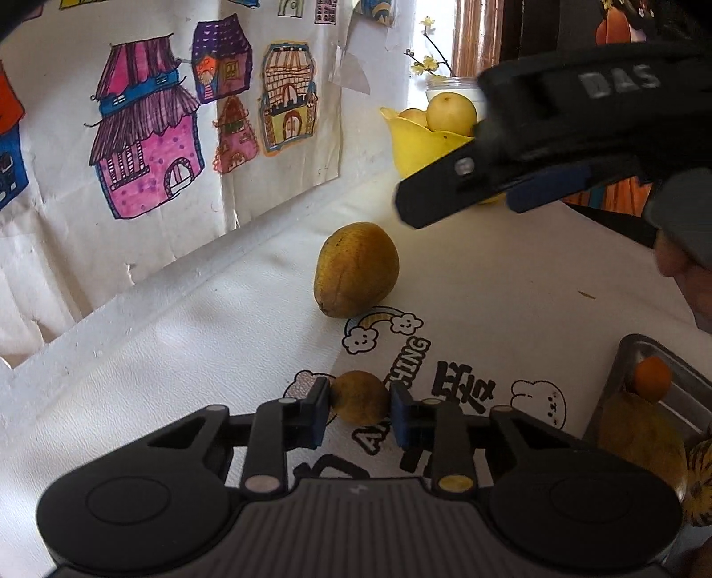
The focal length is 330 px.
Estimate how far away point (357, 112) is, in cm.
36.0
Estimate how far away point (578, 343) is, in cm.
21.4
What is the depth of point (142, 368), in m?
0.169
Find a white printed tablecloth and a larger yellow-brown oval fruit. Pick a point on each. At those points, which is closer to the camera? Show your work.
White printed tablecloth: at (511, 284), depth ≈ 26.6 cm
Larger yellow-brown oval fruit: at (354, 269), depth ≈ 19.7 cm
Depths: 19.7 < 26.6
Answer: larger yellow-brown oval fruit
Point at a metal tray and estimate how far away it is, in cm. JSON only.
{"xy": [623, 369], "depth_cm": 17.8}
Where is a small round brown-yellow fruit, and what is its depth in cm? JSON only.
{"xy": [358, 396], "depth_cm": 14.4}
